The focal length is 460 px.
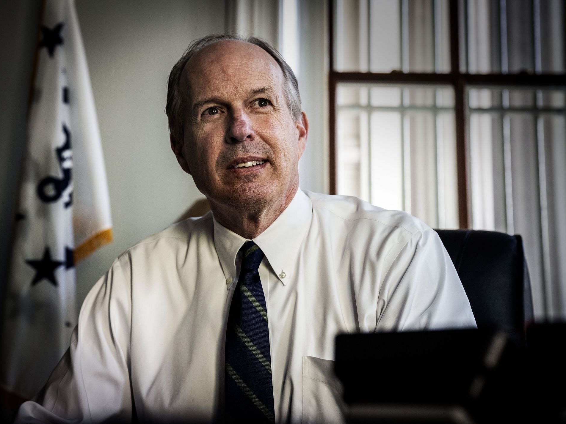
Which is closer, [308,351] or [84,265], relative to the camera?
[308,351]

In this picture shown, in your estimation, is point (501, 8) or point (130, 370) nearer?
point (130, 370)

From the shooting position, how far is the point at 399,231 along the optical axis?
112 cm

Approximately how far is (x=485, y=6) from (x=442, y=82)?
2.31 feet

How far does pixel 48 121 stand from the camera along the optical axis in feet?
7.78

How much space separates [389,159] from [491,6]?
1365 mm

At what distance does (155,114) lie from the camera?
287 cm

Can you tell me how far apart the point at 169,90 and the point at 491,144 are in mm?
2773

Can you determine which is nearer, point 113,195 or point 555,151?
point 113,195

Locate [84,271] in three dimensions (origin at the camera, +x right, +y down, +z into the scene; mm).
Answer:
(-1190, 355, 2731)

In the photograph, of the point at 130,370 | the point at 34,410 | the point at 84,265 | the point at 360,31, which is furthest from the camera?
the point at 360,31

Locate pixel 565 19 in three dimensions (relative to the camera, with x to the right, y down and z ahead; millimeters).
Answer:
(2105, -1435, 3398)

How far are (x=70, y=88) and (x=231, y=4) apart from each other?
44.2 inches

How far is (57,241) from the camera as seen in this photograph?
7.51 ft

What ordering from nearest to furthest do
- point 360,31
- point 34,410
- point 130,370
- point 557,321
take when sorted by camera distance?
point 557,321 < point 34,410 < point 130,370 < point 360,31

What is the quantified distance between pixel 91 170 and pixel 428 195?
2282mm

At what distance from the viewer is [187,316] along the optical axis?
1151 millimetres

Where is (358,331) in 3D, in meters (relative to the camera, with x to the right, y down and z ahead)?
(0.17, 0.27, 1.04)

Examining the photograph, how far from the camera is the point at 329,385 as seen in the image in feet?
3.22

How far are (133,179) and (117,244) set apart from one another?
41 centimetres

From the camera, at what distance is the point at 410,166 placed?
11.1 feet

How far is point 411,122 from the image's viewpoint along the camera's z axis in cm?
339

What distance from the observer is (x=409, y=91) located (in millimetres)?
3386
